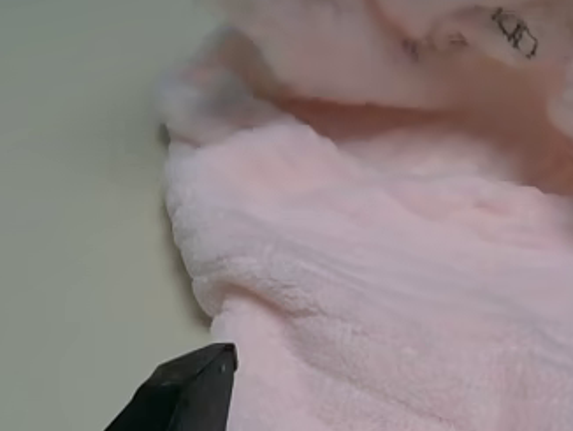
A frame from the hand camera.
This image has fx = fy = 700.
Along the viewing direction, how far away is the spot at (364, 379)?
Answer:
~194 millimetres
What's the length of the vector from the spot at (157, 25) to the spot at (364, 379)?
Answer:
~299 millimetres
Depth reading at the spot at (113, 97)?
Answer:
~353 millimetres
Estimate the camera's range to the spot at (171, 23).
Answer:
~431 millimetres
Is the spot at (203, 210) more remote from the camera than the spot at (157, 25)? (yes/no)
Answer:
No
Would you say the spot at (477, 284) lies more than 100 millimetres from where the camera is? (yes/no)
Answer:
Yes
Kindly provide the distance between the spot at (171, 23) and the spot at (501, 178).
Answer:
~248 millimetres
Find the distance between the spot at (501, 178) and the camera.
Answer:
~258 millimetres
